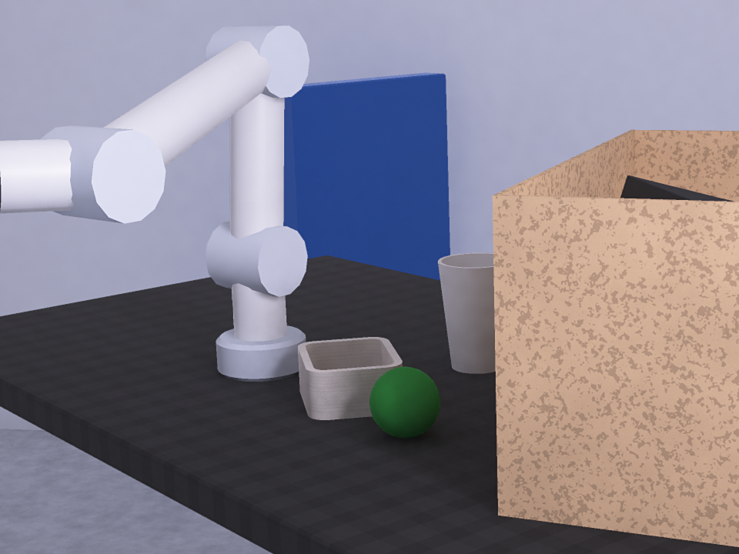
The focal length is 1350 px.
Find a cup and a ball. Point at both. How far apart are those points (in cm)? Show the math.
Cup: pixel (469, 310), depth ≈ 122.9 cm
Ball: pixel (405, 402), depth ≈ 104.8 cm
Gap in the image plane ≈ 9.3 cm
Depth gap = 122.9 − 104.8 = 18.1 cm
Straight-line distance = √(gap in the image plane² + depth gap²) = √(9.3² + 18.1²) = 20.3 cm
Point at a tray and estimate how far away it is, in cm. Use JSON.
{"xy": [342, 384], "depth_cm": 112.6}
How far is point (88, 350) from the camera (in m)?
1.38
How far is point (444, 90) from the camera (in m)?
3.30
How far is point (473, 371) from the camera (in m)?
1.25
